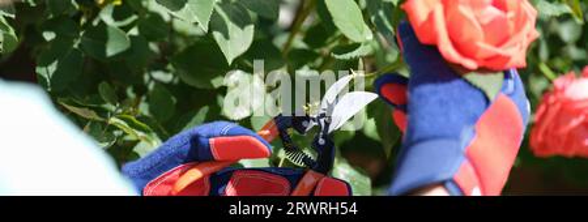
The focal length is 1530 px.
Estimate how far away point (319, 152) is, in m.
1.244
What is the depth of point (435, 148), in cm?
106.4
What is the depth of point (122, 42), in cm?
159.4
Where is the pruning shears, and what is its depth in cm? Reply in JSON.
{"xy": [305, 124], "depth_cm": 125.0}
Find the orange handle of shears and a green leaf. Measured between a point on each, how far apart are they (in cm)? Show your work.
Orange handle of shears: pixel (218, 165), depth ≈ 124.7 cm
Green leaf: pixel (200, 64), depth ≈ 162.6 cm
Offset in the image plane ≈ 10.1 cm
Depth offset = 162.6 - 124.7 = 37.9 cm
Total distance = √(offset in the image plane² + depth offset²) = √(10.1² + 37.9²) = 39.2 cm
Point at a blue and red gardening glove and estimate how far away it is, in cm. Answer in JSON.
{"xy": [214, 169], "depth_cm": 124.4}
